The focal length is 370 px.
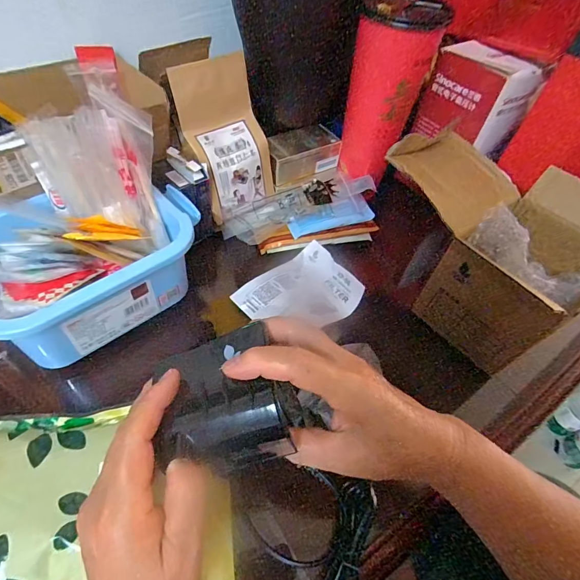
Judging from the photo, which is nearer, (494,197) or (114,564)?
(114,564)

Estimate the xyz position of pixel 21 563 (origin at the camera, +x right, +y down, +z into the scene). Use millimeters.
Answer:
(-180, 183, 236)

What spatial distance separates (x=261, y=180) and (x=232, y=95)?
0.10 m

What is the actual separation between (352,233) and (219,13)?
31.2cm

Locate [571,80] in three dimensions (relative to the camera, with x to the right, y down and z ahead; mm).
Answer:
(319, -238, 437)

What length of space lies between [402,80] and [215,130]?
0.723ft

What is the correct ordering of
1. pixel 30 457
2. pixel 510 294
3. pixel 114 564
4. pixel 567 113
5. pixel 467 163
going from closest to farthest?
pixel 114 564 < pixel 30 457 < pixel 510 294 < pixel 467 163 < pixel 567 113

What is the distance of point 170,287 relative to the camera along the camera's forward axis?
381 mm

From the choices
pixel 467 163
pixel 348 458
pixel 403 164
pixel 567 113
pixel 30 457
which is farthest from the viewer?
pixel 567 113

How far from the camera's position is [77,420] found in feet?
1.00

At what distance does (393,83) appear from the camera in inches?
16.74

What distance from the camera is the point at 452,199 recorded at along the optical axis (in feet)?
1.22

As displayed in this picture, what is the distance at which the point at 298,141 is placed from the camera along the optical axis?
0.51 metres

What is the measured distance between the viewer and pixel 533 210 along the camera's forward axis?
403 millimetres

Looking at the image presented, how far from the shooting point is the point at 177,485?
20.0cm

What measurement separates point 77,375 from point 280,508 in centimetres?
26.5

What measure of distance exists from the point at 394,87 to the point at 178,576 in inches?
19.00

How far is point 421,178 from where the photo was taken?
0.37 metres

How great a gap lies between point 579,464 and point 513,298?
2.482 feet

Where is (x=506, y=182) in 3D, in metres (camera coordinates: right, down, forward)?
(0.227, -0.113, 0.400)

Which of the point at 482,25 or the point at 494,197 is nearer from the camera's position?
the point at 494,197

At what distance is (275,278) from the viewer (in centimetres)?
44.6

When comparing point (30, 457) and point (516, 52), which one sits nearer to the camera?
point (30, 457)
